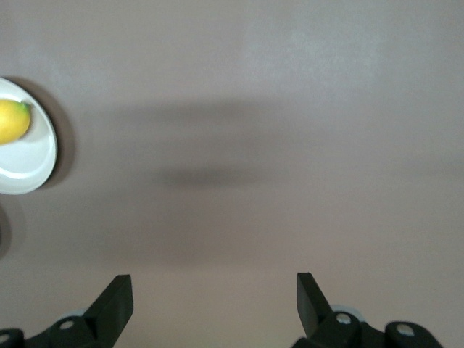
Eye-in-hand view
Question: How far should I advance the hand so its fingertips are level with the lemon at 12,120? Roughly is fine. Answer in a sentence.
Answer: Ignoring sideways offset, the lemon at 12,120 is ahead of the fingertips along the approach axis by 28 cm.

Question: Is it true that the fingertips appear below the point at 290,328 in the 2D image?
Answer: No.

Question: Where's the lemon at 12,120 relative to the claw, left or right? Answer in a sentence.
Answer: To line up with the lemon at 12,120, the gripper must shift left.

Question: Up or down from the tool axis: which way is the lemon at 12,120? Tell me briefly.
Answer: It's up.

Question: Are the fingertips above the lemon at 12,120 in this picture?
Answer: No.

